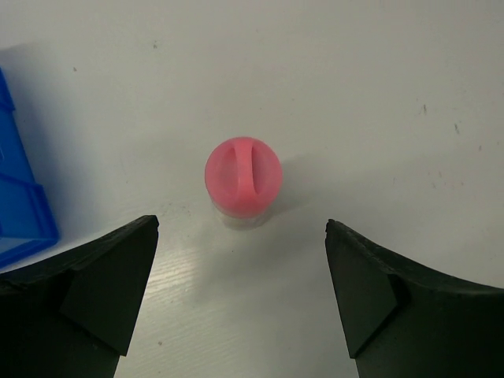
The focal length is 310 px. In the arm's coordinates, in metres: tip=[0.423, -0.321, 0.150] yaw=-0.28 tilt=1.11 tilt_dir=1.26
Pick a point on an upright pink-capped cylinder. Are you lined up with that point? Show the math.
Upright pink-capped cylinder: pixel (242, 177)
Spot straight below the gripper: (236, 242)
Gap right in the image ≈ 0.001 m
Gap up in the image ≈ 0.025 m
Image right, in the arm's axes = (cos(yaw), sin(yaw)) = (cos(-0.28), sin(-0.28)) = (0.961, -0.276)
Image up, in the arm's axes = (-sin(yaw), cos(yaw)) = (0.276, 0.961)
Move = gap right × image right + gap up × image up = 0.001 × (0.961, -0.276) + 0.025 × (0.276, 0.961) = (0.008, 0.024) m
Goal = tip + move = (0.423, -0.321) + (0.008, 0.024) = (0.431, -0.297) m
Length of the move = √(0.008² + 0.024²) = 0.025 m
Lined up (within 0.02 m)? 0.025 ≥ 0.02, so no
